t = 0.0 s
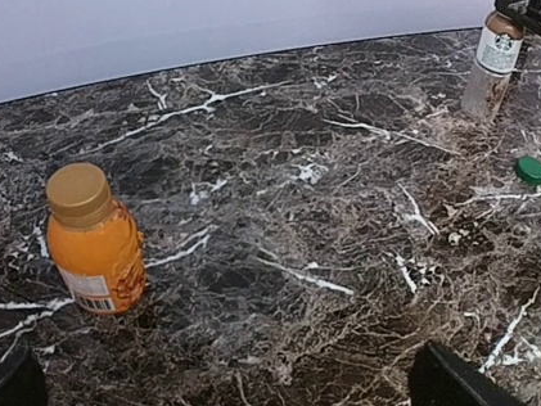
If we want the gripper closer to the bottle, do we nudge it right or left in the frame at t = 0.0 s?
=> Left
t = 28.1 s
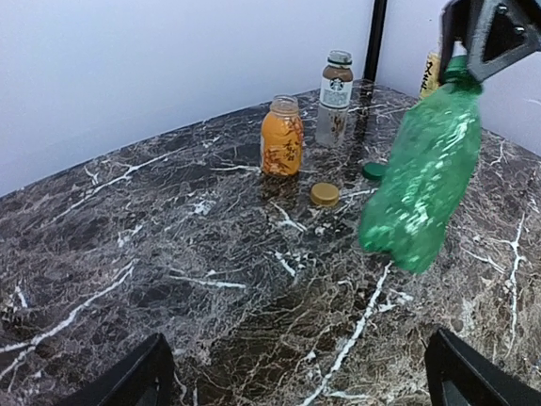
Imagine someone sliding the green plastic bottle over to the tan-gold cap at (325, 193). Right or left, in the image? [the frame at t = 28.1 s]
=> Left
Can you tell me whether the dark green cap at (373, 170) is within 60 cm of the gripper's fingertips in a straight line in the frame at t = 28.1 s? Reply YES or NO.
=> YES
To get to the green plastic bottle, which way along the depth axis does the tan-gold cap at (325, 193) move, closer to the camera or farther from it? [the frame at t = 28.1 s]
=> Closer
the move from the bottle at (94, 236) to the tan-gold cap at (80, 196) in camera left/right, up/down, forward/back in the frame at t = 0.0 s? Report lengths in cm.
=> 0.5 cm left, then 2.7 cm up, then 1.1 cm back
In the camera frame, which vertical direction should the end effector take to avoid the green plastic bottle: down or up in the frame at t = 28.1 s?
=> Down
